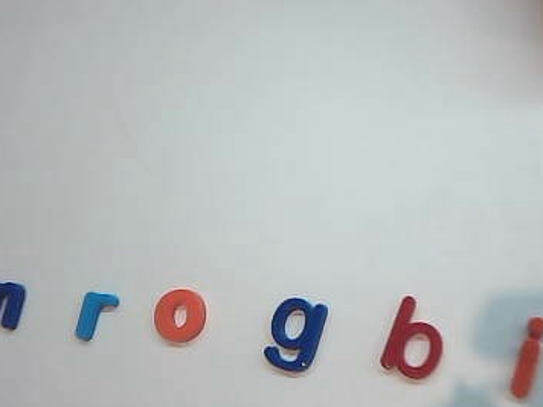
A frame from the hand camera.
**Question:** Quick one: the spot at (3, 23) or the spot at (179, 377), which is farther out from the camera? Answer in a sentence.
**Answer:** The spot at (3, 23) sits farther back.

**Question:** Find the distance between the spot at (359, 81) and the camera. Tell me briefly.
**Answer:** Roughly 34.4 cm.

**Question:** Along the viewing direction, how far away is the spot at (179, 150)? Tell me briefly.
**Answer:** Somewhere near 36.5 cm.

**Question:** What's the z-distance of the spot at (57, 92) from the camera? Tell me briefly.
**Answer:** Around 40.8 cm.

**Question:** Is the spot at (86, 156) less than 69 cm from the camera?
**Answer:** yes

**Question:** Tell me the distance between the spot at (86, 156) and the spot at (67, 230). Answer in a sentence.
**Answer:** I get 4.3 cm.

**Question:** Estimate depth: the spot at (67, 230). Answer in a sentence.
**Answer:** That's 37.1 cm.

